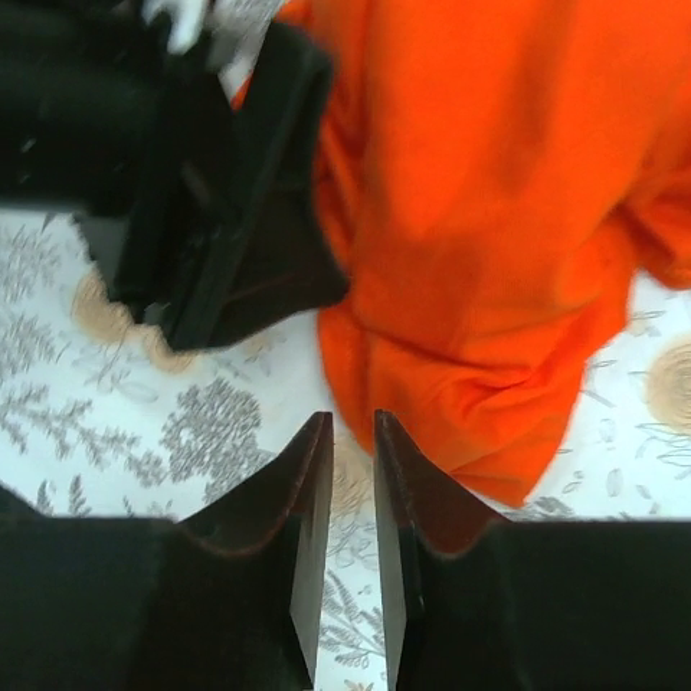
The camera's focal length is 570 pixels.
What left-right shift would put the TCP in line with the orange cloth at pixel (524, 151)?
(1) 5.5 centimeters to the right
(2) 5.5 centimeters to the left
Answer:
1
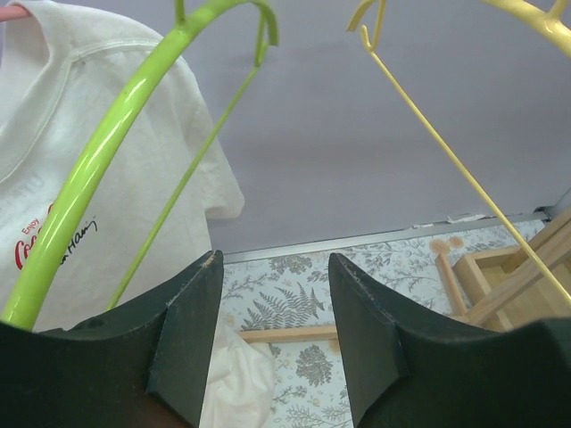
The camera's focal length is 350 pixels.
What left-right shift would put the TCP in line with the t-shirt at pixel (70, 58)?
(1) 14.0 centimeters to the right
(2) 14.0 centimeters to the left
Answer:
2
